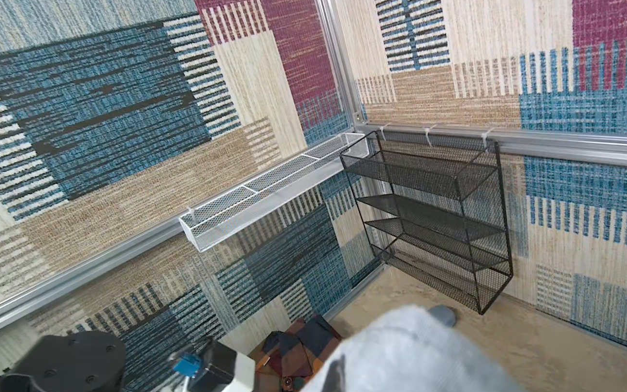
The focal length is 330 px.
Prompt: From the camera, how far is the spot at 36,345, in millimetres?
Response: Around 275mm.

Prompt: From the camera, how far is the spot at 570,205, in millimetres?
Response: Around 535mm.

Prompt: From the camera, how far is the spot at 119,102, in millimetres?
Response: Around 608mm.

Prompt: From the camera, how far is the spot at 501,183, in millimetres?
Response: Around 558mm.

Prompt: From the camera, how far is the spot at 429,113, in millimetres?
Response: Around 688mm.

Prompt: From the camera, how far is the spot at 264,58, in millimetres?
Response: Around 732mm.

Prompt: Could you estimate how far the spot at 293,124 is from the camera, in millimetres?
Response: Looks like 796mm.

